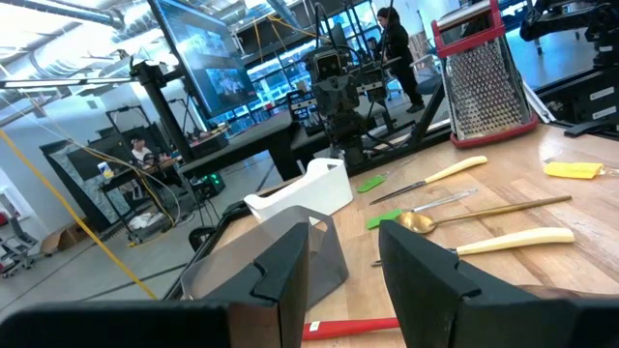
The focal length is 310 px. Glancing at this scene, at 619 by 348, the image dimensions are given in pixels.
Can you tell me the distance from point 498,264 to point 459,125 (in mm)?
371

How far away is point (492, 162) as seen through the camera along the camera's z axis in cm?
52.6

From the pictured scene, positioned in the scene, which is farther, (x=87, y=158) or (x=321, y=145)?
(x=87, y=158)

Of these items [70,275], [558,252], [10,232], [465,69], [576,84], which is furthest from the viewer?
[10,232]

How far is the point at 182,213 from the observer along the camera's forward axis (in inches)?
178.94

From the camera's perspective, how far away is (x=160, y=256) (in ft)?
11.265

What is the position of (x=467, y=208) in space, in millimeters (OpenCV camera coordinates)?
(218, 44, 438)

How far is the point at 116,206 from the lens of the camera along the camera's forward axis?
4.510 meters

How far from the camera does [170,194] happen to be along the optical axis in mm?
4592

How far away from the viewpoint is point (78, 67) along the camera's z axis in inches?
172.54

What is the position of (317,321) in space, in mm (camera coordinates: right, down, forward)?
(6, 164, 356)

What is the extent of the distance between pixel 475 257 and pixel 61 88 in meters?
6.134

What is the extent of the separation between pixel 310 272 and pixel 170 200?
4.709 metres

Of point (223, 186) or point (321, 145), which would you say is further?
point (223, 186)

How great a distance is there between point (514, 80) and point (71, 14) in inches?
181.25

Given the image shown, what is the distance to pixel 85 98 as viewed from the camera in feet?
16.285

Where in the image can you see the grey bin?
(262, 253)

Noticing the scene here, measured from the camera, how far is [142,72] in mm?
1112
